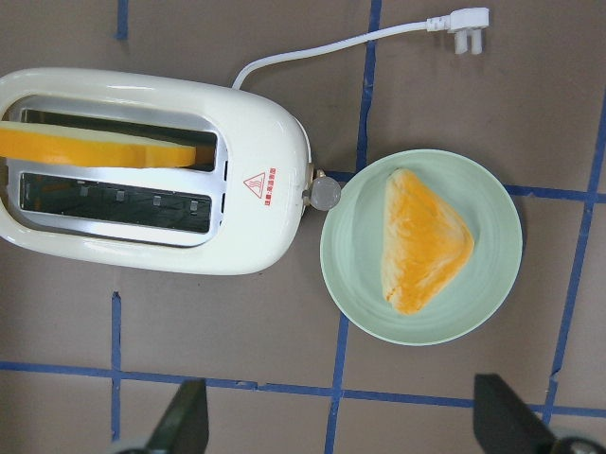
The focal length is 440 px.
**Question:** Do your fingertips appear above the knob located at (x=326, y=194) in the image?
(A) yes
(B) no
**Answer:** B

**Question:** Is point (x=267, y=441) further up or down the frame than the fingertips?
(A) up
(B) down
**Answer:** B

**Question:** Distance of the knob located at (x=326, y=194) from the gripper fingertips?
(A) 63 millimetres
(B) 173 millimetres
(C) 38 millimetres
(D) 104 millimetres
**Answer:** B

